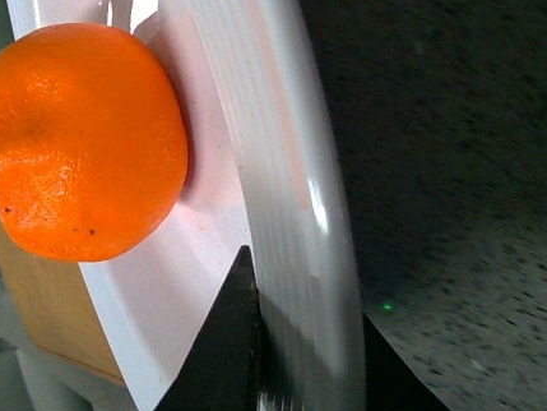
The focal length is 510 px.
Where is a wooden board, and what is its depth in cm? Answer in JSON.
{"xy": [46, 287], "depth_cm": 42.8}
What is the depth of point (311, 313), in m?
0.07
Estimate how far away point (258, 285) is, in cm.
8.1
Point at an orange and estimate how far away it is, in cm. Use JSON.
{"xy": [77, 114], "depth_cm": 13.2}
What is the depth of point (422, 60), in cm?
12.6
